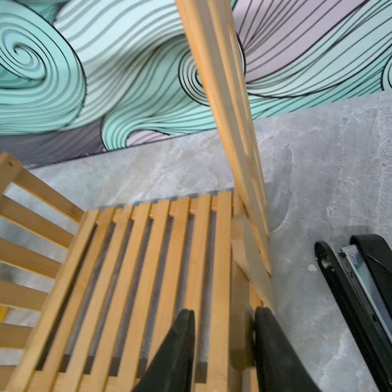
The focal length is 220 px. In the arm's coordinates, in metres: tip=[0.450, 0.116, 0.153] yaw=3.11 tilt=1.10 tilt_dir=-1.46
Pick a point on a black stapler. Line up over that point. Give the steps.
Black stapler: pixel (376, 305)
Where the gripper would land: (262, 341)
Error right in the image ≈ 0.100 m
Error up in the image ≈ 0.023 m
Image right, in the arm's axes = (cos(yaw), sin(yaw)) = (cos(3.11), sin(3.11)) = (-1.000, 0.032)
Image up, in the arm's axes = (-sin(yaw), cos(yaw)) = (-0.032, -1.000)
Move = error right · image right + error up · image up = 0.100 · (-1.000, 0.032) + 0.023 · (-0.032, -1.000) = (-0.101, -0.020) m
Target = tip + move = (0.450, 0.116) + (-0.101, -0.020) = (0.349, 0.096) m
Length of the move = √((-0.101)² + (-0.020)²) = 0.103 m
Lined up already (within 0.02 m)? 0.103 ≥ 0.02, so no
